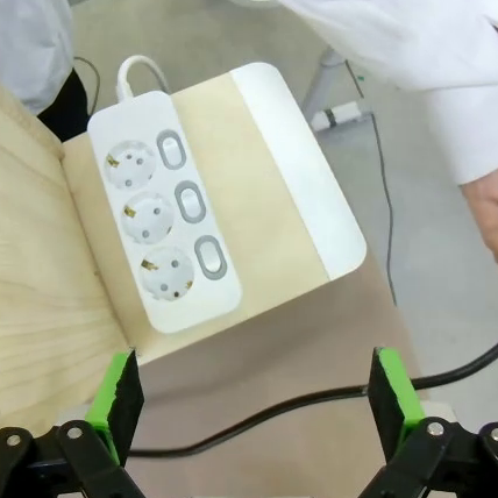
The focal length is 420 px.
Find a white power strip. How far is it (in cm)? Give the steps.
Location: (177, 253)
Edges: (118, 227), (206, 195)
Size in the image = sqrt((206 - 118)^2 + (227 - 195)^2) = 94 px
Real size ≈ 6.8 cm
Depth = focal length * real size / size in the image = 420 * 6.8 / 94 = 30.4 cm
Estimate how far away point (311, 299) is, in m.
0.38
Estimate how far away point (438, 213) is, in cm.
135.0
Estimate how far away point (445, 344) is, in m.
1.29
